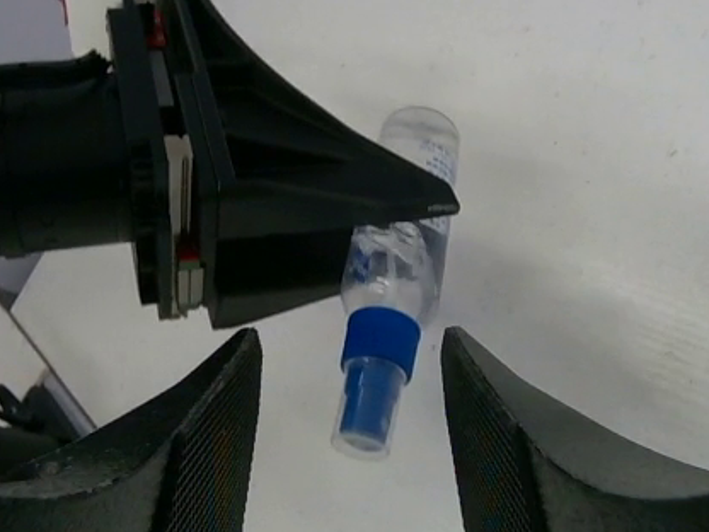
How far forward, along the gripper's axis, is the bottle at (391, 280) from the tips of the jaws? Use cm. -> About 4.7 centimetres along the axis.
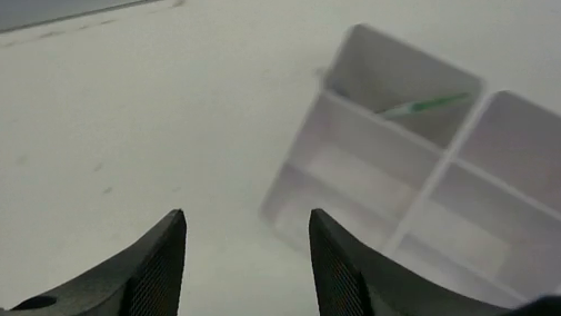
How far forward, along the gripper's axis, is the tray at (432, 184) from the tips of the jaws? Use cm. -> About 8.2 centimetres along the axis.
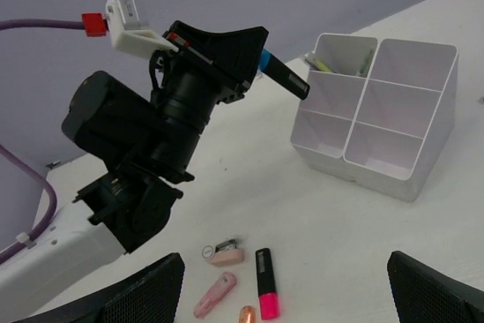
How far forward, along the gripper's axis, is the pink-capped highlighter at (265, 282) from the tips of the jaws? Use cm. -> About 15.9 centimetres along the axis.
